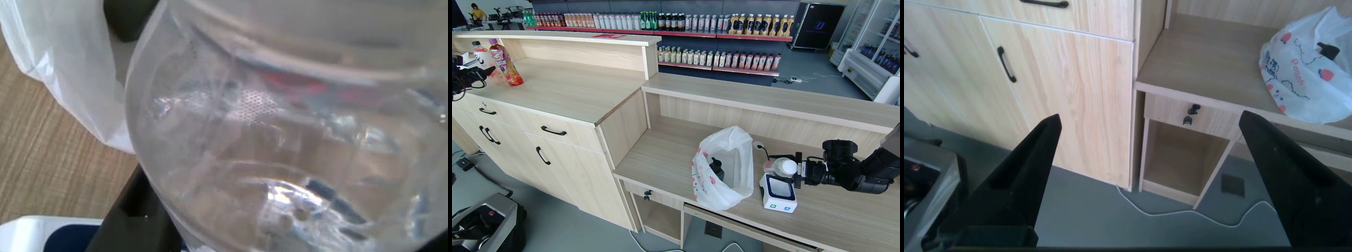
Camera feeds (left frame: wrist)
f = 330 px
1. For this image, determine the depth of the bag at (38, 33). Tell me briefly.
Roughly 17.6 cm.
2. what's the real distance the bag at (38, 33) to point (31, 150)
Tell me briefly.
Approximately 9.4 cm.
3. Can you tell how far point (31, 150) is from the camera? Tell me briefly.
The depth is 23.3 cm.
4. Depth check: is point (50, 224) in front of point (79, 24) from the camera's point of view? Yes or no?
Yes.
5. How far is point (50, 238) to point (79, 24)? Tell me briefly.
I'd say 14.7 cm.
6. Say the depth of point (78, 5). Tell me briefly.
Looks like 24.3 cm.
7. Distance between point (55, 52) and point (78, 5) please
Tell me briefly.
7.5 cm or so.
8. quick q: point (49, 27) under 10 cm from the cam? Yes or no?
No.
